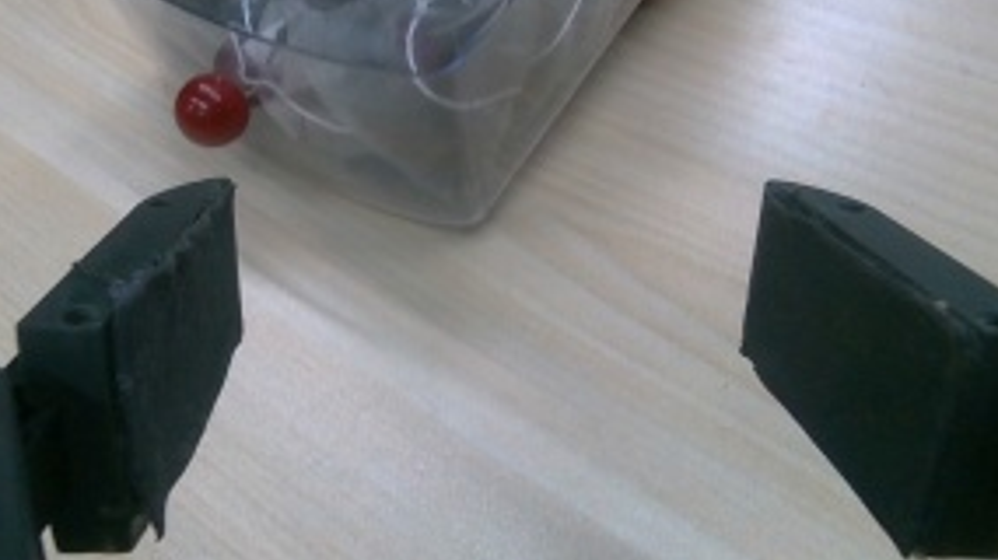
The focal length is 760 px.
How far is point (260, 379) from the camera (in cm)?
16.6
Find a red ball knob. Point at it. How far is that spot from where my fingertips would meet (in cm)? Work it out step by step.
Where the fingertips would meet: pixel (482, 215), depth ≈ 11.2 cm
Red ball knob: pixel (215, 96), depth ≈ 17.4 cm
Ahead = object depth - fingertip depth = 17.4 - 11.2 = 6.2 cm
Right of the fingertips ≈ -5.6 cm
Down from the fingertips ≈ -2.4 cm
Total distance = √(ahead² + right² + down²) = √(6.2² + (-5.6)² + (-2.4)²) = 8.7 cm
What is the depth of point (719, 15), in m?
0.247
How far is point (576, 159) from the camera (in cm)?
20.6
